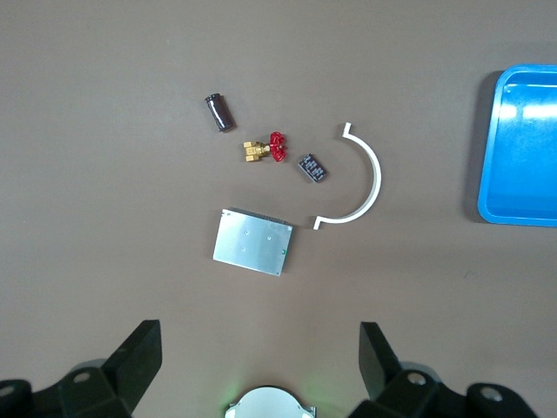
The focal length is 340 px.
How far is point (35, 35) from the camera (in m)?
0.61
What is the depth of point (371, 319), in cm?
66.6
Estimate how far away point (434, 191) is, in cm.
61.4
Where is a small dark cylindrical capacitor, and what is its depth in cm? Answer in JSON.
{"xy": [215, 100], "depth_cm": 58.9}
